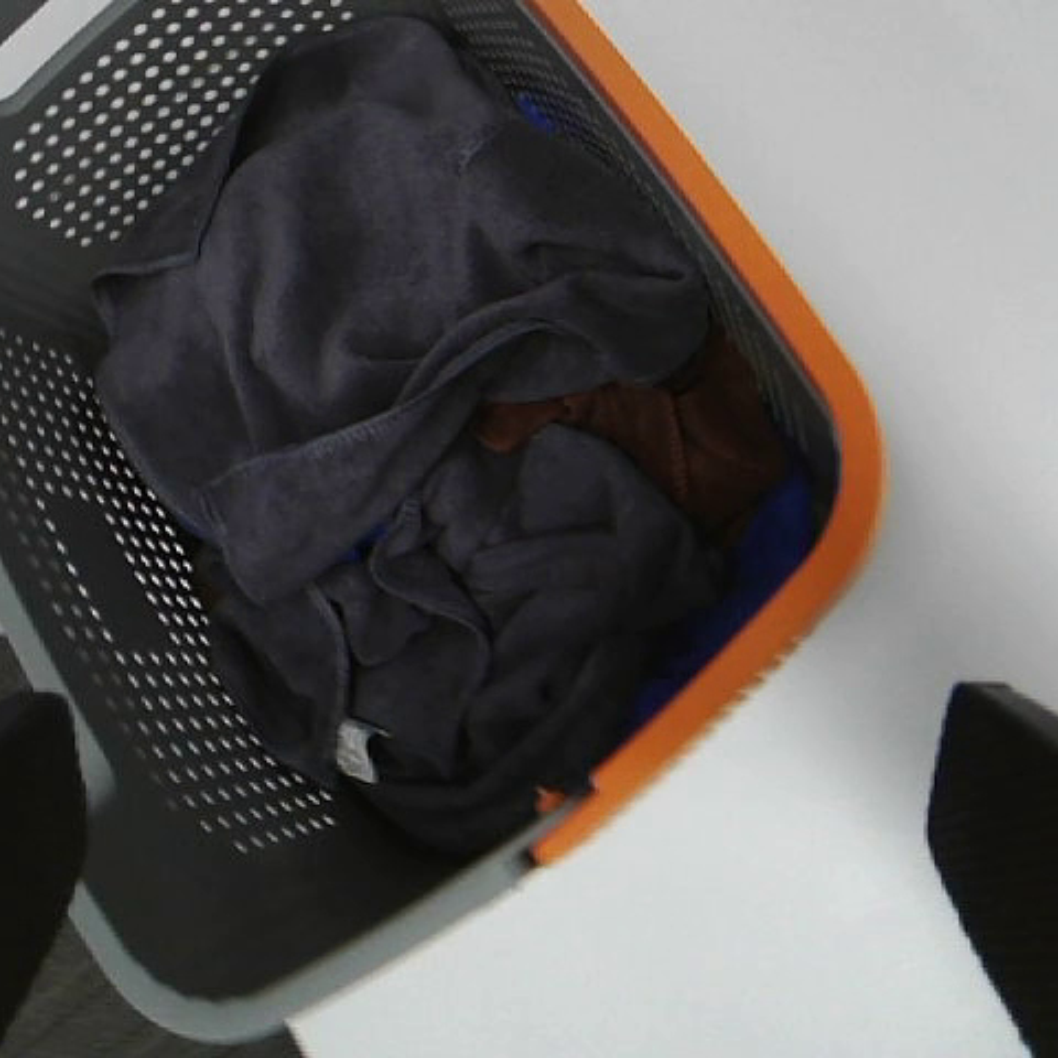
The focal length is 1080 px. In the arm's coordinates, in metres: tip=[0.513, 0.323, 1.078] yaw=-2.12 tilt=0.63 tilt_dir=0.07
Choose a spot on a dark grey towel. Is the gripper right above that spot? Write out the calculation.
Dark grey towel: pixel (404, 422)
Spot straight below the gripper: (736, 699)
Error right in the picture ≈ -0.121 m
Error up in the picture ≈ 0.085 m
Picture right, in the arm's axes = (cos(yaw), sin(yaw)) = (cos(-2.12), sin(-2.12)) = (-0.522, -0.853)
Picture up, in the arm's axes = (-sin(yaw), cos(yaw)) = (0.853, -0.522)
Move = error right × picture right + error up × picture up = -0.121 × (-0.522, -0.853) + 0.085 × (0.853, -0.522) = (0.136, 0.059) m
New position = tip + move = (0.513, 0.323) + (0.136, 0.059) = (0.649, 0.382) m
Length of the move = √(0.136² + 0.059²) = 0.148 m
Lined up (within 0.02 m)? 0.148 ≥ 0.02, so no
